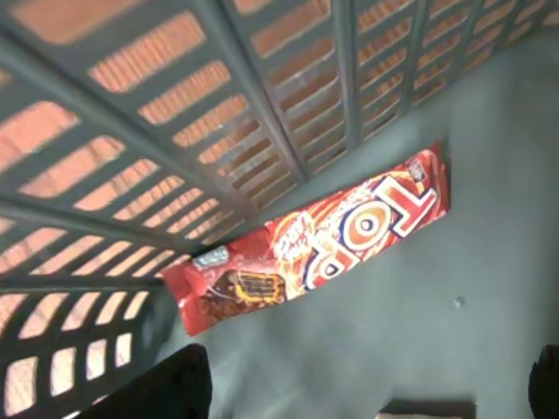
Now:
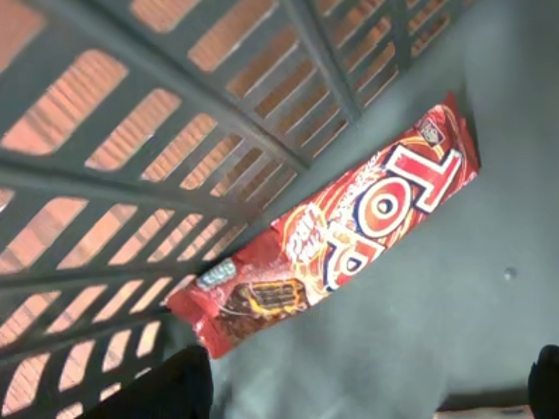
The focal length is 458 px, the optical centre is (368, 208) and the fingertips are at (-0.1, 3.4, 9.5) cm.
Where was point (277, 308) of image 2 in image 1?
[258, 297]
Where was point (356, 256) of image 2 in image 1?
[335, 263]
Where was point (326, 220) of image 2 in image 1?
[315, 227]
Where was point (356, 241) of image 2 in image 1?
[337, 250]
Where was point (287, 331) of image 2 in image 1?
[259, 320]
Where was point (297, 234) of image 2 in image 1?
[286, 236]
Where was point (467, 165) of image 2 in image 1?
[439, 203]
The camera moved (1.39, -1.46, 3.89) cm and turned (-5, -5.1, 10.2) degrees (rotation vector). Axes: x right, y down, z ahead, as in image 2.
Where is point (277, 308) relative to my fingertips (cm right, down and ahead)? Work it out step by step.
Match in image 1: (258, 297)
Lens distortion: small
With the camera's turn undone = (258, 297) rotated by (5, 5.1, -10.2) degrees = (315, 269)
Parallax in y = 269 - 308 = -39 px
Pixels from centre = 269 - 208 = 61 px
Depth = (focal length * move down - pixels from centre * move ahead) / parallax = (458 * (-1.46) - 61 * 3.89) / (-39) = (-668.68 - 237.29) / (-39) = -905.97 / (-39) = 23.2 cm
Right of the camera = (x - centre x) * depth / focal length = (277 - 368) * 23.2 / 458 = -4.6 cm
Down from the camera = (y - centre y) * depth / focal length = (308 - 208) * 23.2 / 458 = 5.1 cm
From the fingertips = (right, down, depth) - fingertips = (-4.6, 5.1, 23.2) - (-0.1, 3.4, 9.5) = (-4.5, 1.7, 13.7) cm
Between the fingers? no
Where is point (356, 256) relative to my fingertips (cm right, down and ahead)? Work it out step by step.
Match in image 1: (335, 263)
Lens distortion: small
With the camera's turn undone = (335, 263) rotated by (5, 5.1, -10.2) degrees = (382, 224)
Parallax in y = 224 - 256 = -32 px
Pixels from centre = 224 - 208 = 16 px
Depth = (focal length * move down - pixels from centre * move ahead) / parallax = (458 * (-1.46) - 16 * 3.89) / (-32) = (-668.68 - 62.24) / (-32) = -730.92 / (-32) = 22.8 cm
Right of the camera = (x - centre x) * depth / focal length = (356 - 368) * 22.8 / 458 = -0.6 cm
Down from the camera = (y - centre y) * depth / focal length = (256 - 208) * 22.8 / 458 = 2.4 cm
From the fingertips = (right, down, depth) - fingertips = (-0.6, 2.4, 22.8) - (-0.1, 3.4, 9.5) = (-0.5, -1.0, 13.3) cm
Between the fingers? no
